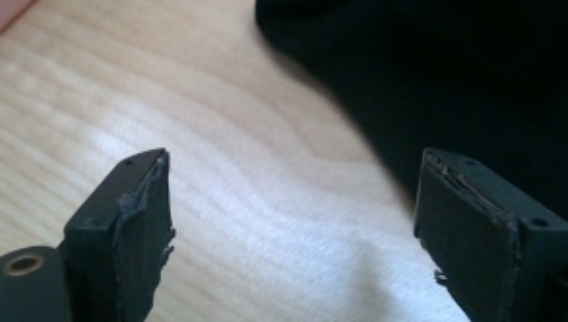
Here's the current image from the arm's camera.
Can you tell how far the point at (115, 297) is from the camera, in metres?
0.067 metres
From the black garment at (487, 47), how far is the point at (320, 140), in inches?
2.5 inches
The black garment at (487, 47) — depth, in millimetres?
146 millimetres
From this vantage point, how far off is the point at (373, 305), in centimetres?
13.3 centimetres
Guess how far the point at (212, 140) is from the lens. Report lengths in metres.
0.156 metres
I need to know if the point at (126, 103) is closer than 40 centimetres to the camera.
yep
